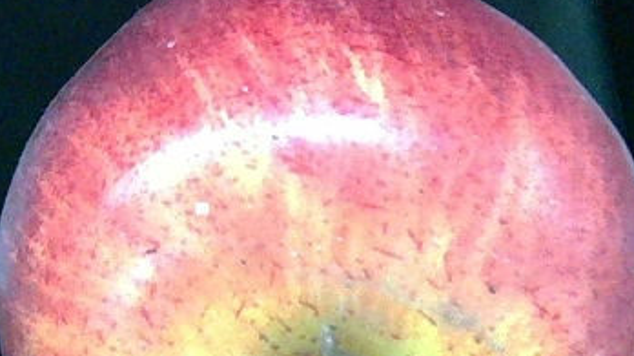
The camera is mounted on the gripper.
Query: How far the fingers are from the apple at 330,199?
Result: ~1.7 inches.
